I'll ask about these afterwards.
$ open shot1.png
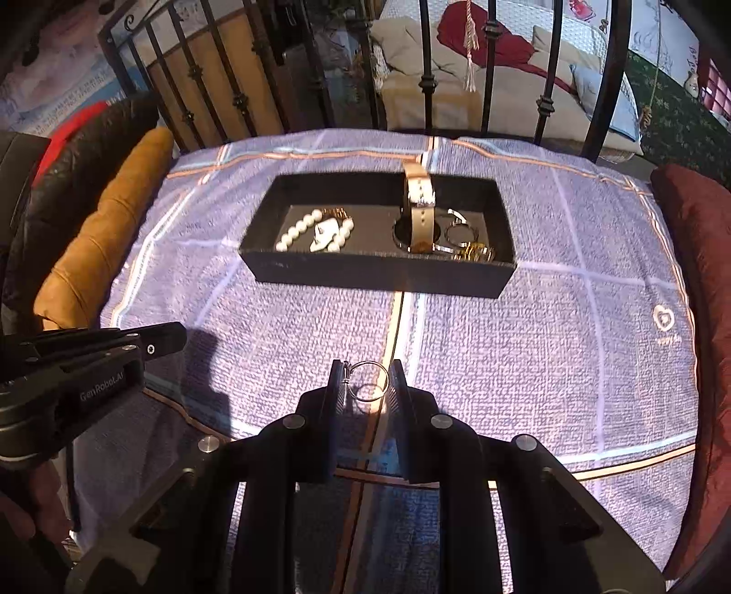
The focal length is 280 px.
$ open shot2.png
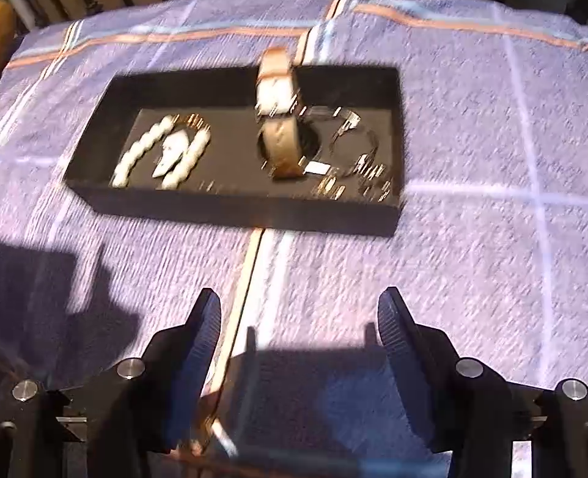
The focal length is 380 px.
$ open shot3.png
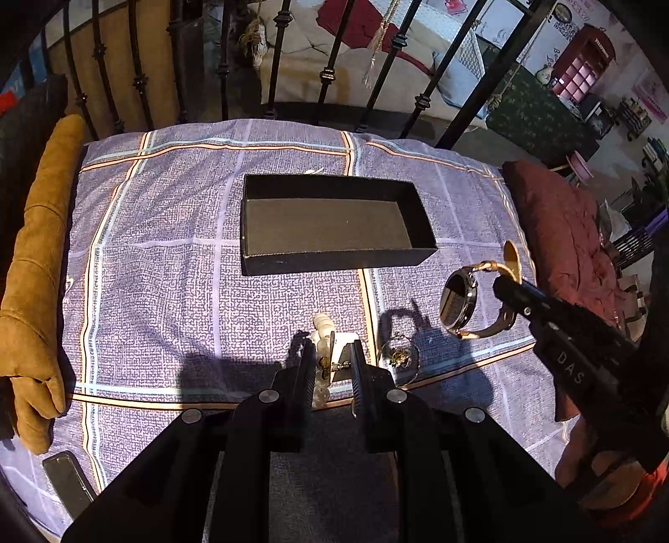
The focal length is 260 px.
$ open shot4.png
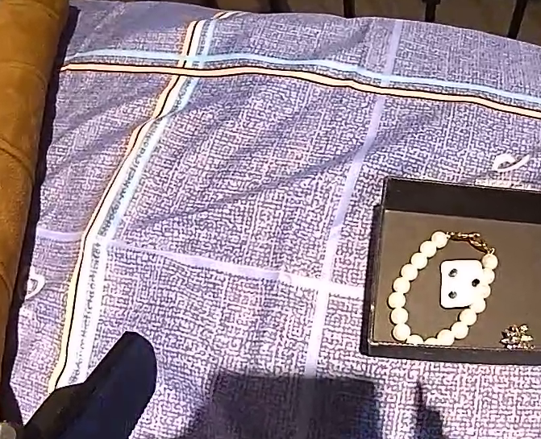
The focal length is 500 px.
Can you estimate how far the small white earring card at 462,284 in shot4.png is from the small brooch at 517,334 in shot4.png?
45 mm
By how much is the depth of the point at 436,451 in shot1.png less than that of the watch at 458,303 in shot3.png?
82 mm
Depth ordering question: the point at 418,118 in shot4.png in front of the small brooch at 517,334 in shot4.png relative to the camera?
No
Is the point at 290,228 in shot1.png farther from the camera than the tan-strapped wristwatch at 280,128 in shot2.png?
Yes
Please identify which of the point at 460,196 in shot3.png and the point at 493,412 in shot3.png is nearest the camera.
The point at 493,412 in shot3.png
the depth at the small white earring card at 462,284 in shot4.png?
272 mm
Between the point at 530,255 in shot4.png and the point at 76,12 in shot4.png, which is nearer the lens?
The point at 530,255 in shot4.png
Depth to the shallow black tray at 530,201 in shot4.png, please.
259 mm
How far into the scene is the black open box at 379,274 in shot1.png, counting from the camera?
195 mm
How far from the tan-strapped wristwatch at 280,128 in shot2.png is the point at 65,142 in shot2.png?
201 mm
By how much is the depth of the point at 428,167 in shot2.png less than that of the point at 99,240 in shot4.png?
106 mm
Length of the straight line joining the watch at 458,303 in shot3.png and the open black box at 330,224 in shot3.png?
177 mm
